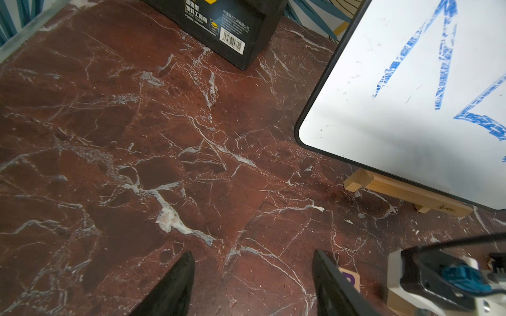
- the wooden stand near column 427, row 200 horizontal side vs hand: right
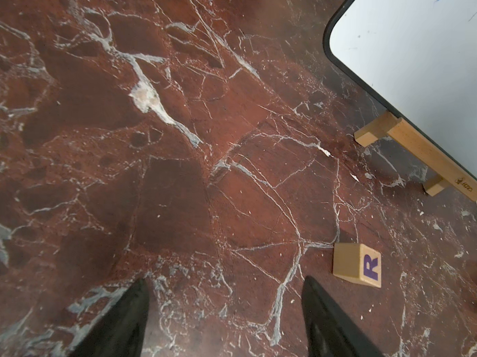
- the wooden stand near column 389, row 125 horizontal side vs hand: right
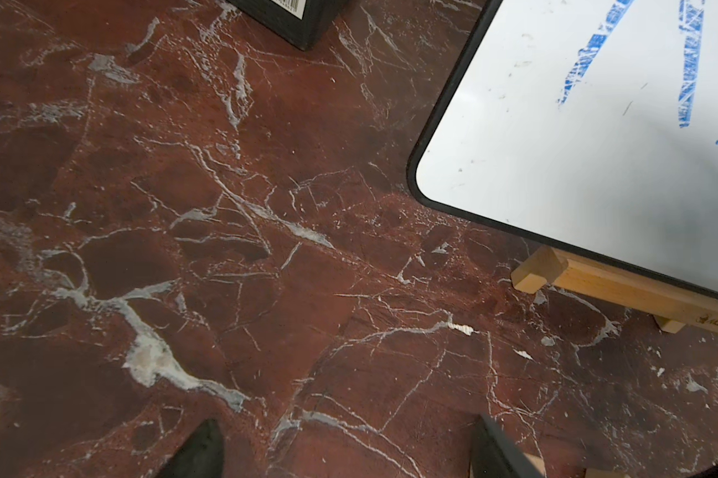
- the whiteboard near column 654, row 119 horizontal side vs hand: right
